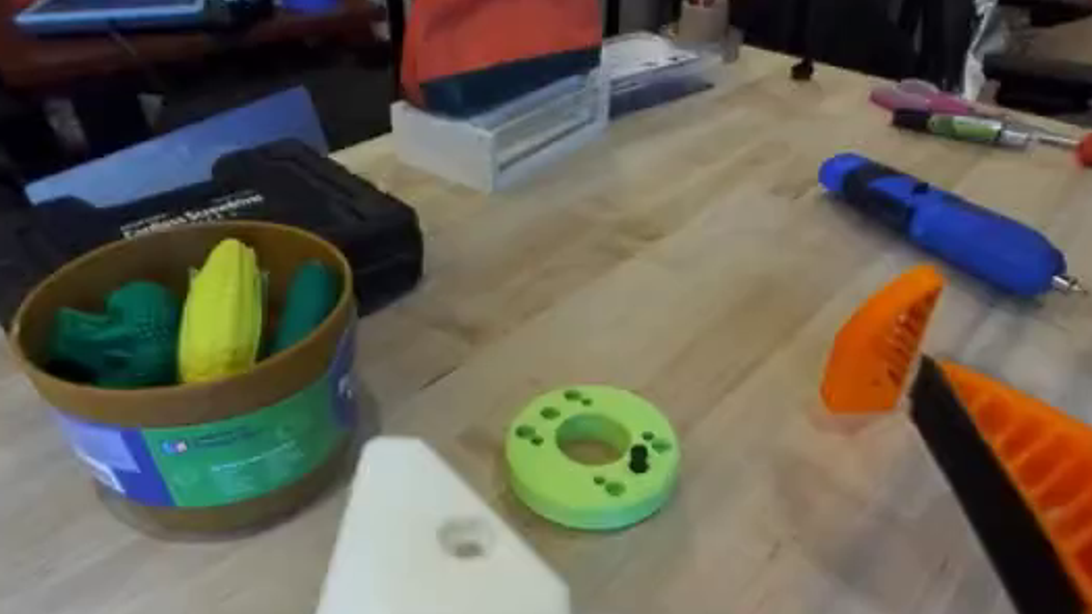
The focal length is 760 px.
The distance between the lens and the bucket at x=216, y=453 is 12.2 inches.
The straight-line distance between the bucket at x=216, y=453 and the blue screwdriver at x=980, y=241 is 19.6 inches.
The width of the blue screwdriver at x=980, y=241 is 1.7 inches.
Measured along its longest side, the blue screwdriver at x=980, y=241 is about 8.4 inches.
